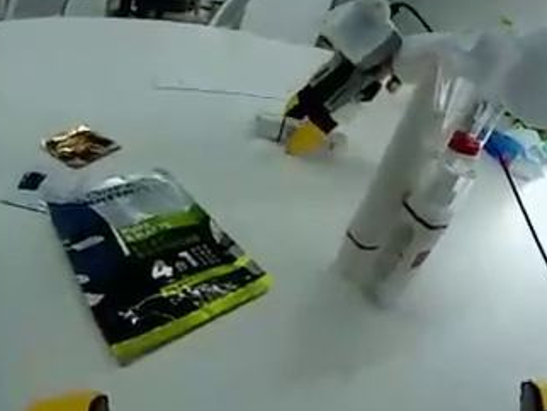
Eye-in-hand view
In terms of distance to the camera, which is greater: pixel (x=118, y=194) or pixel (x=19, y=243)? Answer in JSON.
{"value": "pixel (x=118, y=194)"}
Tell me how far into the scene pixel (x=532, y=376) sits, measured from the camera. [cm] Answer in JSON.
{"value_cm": 22.5}
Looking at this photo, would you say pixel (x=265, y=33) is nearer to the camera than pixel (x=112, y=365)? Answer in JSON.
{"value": false}
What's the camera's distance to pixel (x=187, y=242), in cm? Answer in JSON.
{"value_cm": 25.7}
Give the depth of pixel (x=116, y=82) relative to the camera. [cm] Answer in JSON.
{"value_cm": 47.5}
